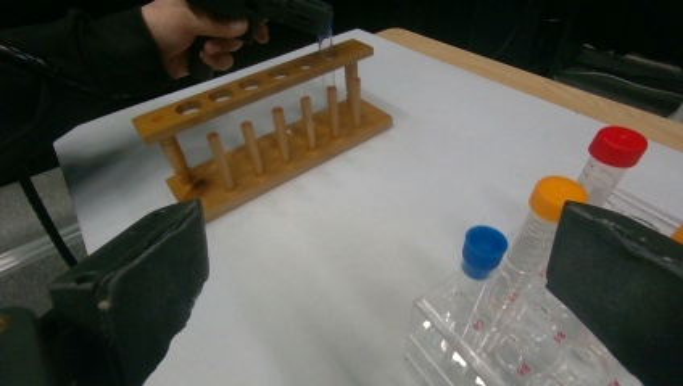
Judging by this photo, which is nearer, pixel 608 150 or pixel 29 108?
pixel 608 150

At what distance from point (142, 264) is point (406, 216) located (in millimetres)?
262

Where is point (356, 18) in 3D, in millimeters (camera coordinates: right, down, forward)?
(61, -679, 1359)

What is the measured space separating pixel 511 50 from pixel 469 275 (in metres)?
1.577

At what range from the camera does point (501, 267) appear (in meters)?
0.186

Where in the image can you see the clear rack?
(500, 338)

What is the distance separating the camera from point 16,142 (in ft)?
1.010

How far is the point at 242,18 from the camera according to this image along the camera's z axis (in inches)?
11.81

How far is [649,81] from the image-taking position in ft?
5.286

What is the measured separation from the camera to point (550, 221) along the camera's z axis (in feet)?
0.503

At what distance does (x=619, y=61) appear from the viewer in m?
1.768

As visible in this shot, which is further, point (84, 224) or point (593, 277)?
point (84, 224)

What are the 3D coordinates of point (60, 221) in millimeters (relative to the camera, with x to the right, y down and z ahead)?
(-991, 101, 1227)

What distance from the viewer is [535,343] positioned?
0.157 metres

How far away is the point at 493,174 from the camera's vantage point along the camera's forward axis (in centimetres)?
33.8

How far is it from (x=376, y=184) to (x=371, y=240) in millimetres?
69

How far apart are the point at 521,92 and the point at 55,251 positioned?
55.20 inches

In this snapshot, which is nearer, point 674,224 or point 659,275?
point 659,275
